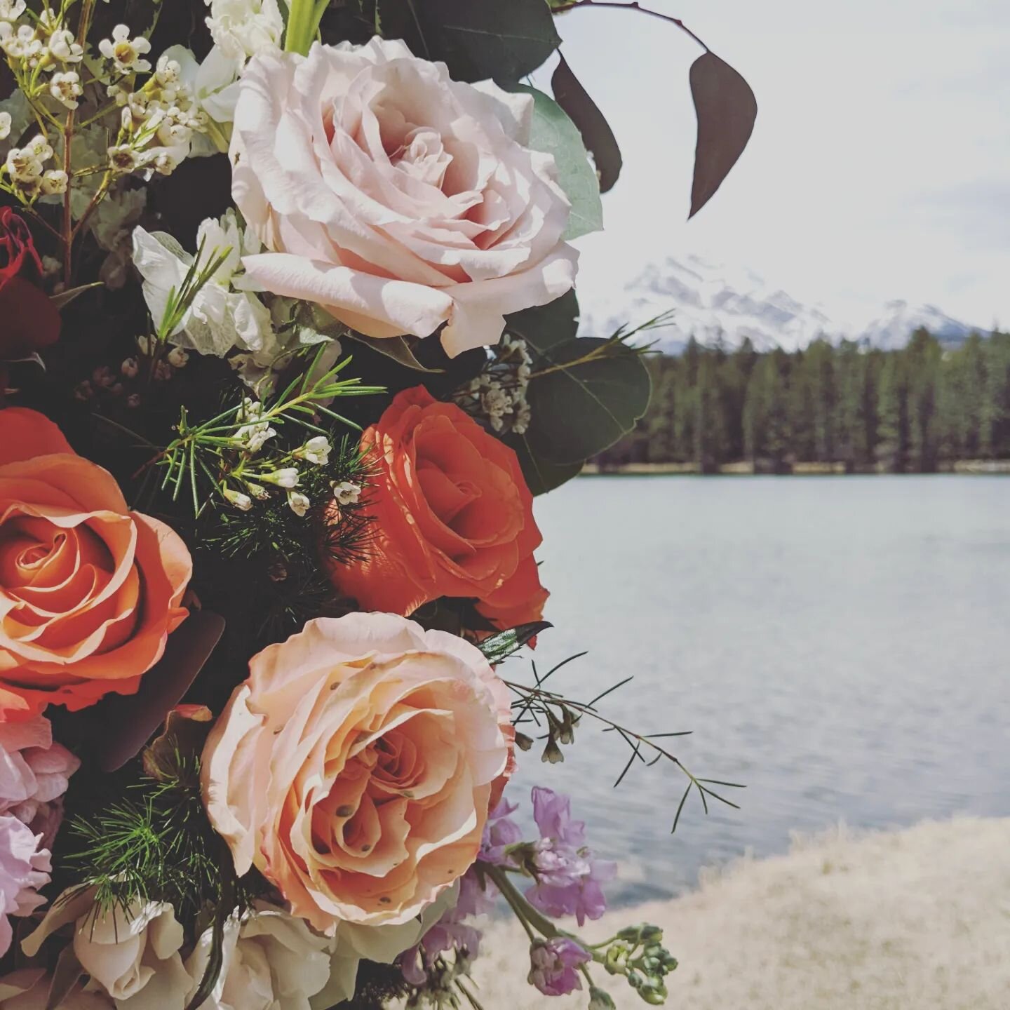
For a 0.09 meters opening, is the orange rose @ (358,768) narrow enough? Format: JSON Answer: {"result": true}
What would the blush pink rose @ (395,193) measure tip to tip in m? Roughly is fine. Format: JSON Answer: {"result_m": 0.09}
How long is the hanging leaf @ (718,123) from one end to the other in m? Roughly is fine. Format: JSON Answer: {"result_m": 0.05}
